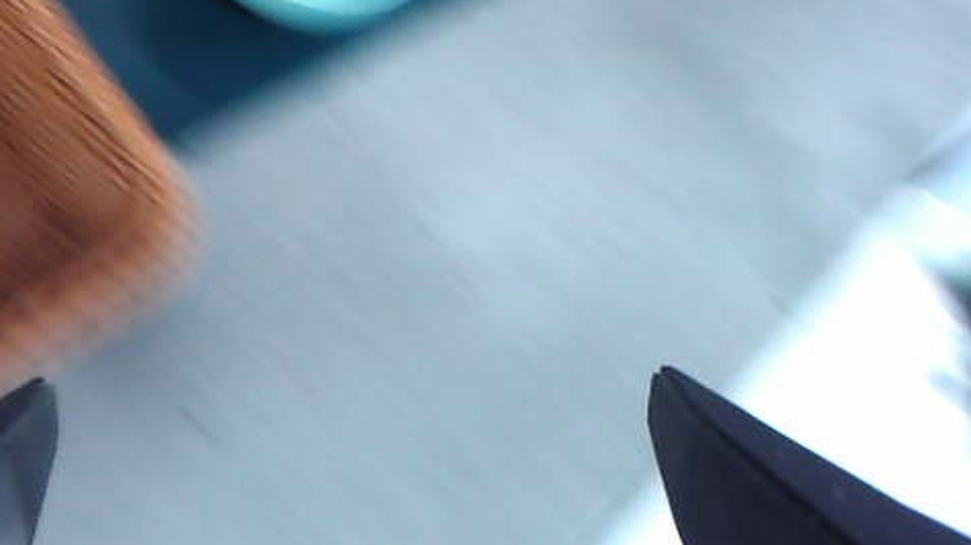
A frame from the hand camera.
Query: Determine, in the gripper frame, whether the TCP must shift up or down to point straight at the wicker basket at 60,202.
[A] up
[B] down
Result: B
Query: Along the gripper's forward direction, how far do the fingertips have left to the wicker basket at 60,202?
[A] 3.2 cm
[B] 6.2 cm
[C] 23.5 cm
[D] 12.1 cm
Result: C
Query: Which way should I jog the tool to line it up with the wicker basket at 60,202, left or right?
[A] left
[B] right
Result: A
